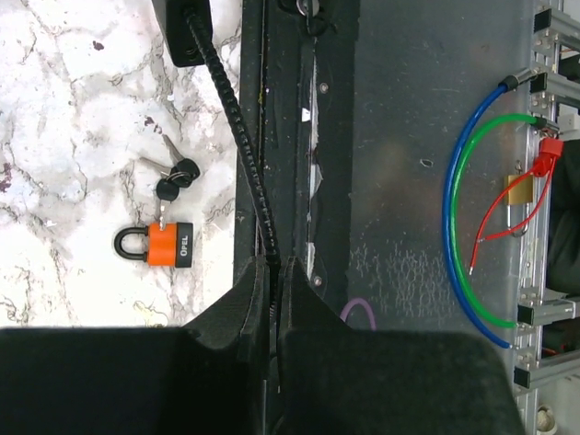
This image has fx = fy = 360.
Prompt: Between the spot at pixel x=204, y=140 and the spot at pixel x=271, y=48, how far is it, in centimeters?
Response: About 13.7 centimeters apart.

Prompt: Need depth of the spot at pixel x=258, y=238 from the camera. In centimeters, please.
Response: About 42.9 centimeters.

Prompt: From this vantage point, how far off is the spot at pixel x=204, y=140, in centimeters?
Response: It's 38.8 centimeters away.

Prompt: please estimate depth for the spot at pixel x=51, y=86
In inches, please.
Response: The spot at pixel x=51, y=86 sits about 12.8 inches away.

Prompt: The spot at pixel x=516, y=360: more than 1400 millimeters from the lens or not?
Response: No

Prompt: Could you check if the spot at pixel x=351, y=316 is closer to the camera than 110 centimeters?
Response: Yes

